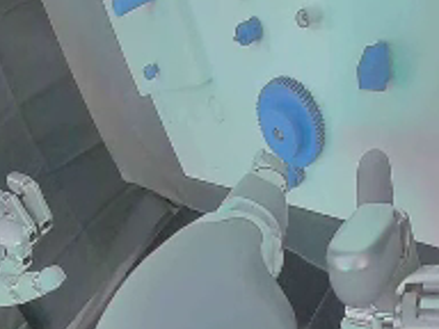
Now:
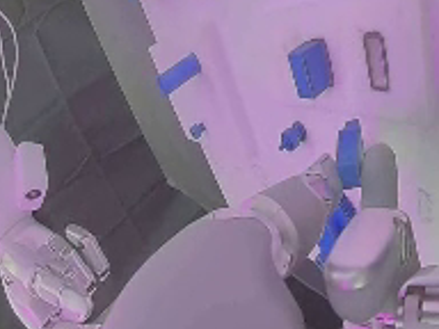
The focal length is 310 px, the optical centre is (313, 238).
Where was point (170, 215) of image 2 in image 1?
[129, 226]
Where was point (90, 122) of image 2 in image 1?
[44, 130]
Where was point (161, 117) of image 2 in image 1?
[115, 94]
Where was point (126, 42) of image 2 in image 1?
[82, 16]
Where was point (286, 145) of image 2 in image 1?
[242, 38]
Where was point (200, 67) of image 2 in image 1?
out of view
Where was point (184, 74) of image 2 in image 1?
out of view
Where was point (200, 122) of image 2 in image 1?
[153, 62]
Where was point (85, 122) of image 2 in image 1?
[39, 130]
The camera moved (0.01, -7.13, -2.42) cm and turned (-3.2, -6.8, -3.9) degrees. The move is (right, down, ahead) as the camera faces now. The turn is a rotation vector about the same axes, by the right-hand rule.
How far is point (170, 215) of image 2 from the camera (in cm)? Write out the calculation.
Match in image 1: (129, 226)
Lens distortion: too large to triangulate
Depth by eye ~ 134.5 cm
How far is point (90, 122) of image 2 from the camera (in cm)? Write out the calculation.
Match in image 1: (44, 130)
Lens distortion: too large to triangulate
Depth by eye ~ 91.2 cm
